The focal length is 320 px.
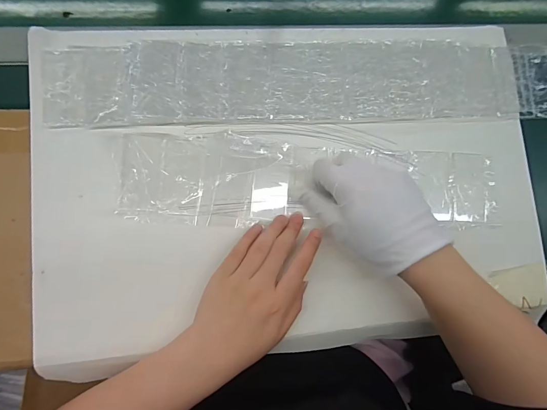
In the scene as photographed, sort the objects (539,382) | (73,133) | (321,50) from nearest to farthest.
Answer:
(539,382) < (73,133) < (321,50)

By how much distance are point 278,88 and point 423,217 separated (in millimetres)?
199

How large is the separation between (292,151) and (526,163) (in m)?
0.283

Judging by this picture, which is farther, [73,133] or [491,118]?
[491,118]

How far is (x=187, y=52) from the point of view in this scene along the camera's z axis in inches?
13.40

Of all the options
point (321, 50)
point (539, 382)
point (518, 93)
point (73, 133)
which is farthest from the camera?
point (518, 93)

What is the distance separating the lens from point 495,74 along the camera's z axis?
399mm

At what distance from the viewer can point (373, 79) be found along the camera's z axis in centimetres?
36.9

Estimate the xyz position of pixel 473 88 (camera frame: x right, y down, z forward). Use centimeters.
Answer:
(23.4, -13.7, 38.7)

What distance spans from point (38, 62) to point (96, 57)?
59 millimetres

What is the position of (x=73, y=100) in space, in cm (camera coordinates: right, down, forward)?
(-20.9, -10.8, 32.6)

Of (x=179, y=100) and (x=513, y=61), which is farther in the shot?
(x=513, y=61)

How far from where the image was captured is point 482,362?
303mm

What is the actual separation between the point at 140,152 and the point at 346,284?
10.16 inches

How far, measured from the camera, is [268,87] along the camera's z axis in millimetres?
351

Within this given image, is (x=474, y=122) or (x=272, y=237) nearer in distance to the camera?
(x=272, y=237)

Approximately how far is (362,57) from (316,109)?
8.5cm

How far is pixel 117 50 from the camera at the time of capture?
1.088 ft

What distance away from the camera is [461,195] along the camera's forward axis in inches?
14.80

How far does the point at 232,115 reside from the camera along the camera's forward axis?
13.38 inches

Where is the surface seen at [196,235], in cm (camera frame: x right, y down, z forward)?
(-8.0, 3.2, 32.7)

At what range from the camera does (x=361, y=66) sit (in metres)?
0.369

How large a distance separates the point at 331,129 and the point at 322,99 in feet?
0.114
